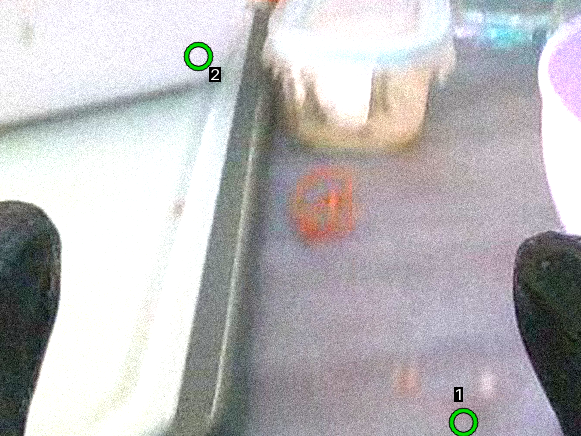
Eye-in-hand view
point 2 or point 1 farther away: point 2
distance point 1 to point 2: 16 cm
